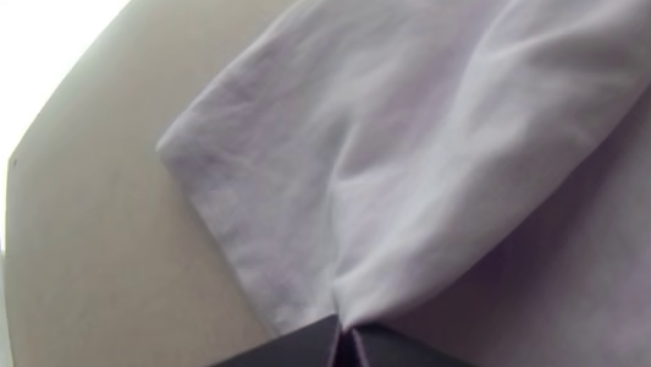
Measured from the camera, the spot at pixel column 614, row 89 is eleven centimetres away.
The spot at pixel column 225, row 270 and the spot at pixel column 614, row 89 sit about seventeen centimetres from each other.
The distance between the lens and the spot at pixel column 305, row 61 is eighteen centimetres.
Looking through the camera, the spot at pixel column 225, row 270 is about eighteen centimetres away.
